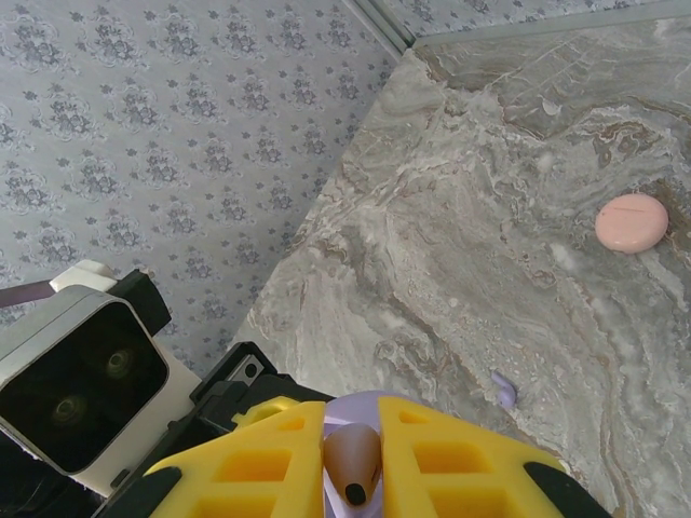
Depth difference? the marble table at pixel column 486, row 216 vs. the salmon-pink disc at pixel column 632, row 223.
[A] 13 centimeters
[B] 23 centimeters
[A]

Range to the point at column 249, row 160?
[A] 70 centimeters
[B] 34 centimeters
[A]

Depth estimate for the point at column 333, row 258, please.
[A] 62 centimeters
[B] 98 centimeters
[A]

